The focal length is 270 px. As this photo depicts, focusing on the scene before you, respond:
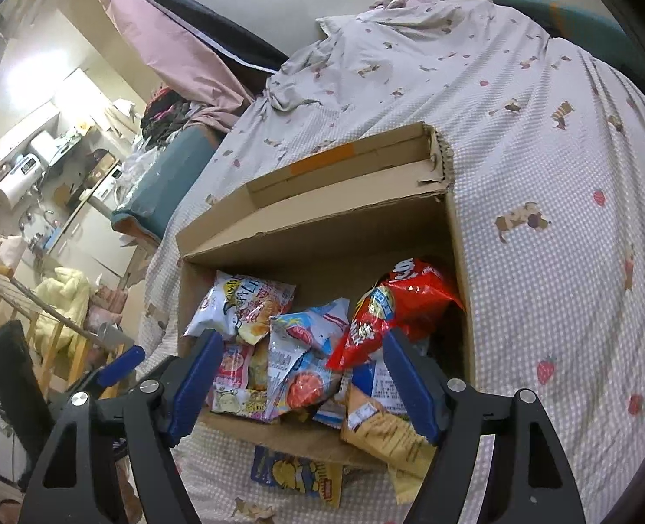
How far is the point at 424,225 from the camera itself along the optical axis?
0.208 meters

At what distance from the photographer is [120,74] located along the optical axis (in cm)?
99.9

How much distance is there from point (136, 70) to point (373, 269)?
1744mm

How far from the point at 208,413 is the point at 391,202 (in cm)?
27.7

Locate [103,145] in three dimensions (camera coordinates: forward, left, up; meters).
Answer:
(1.985, 2.361, 1.293)

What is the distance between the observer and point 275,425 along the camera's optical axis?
220mm

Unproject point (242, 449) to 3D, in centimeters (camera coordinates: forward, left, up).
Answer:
(25.4, 9.2, -22.8)

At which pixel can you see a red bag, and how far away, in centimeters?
[394, 310], 17.5 centimeters

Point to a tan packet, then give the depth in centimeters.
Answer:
(385, 434), 13.8 centimeters

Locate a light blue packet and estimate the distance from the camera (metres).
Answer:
(308, 359), 0.215 metres

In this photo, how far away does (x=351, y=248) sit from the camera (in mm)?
265

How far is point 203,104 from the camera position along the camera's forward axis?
0.766 metres

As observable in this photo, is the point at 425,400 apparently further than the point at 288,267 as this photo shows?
No

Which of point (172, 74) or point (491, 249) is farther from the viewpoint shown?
point (172, 74)

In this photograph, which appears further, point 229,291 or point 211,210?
point 211,210

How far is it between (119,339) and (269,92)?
5.273ft

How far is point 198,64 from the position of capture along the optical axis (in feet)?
2.721

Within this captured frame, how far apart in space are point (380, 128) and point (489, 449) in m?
0.522

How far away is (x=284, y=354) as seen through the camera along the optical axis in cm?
22.0

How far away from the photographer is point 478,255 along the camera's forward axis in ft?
0.870
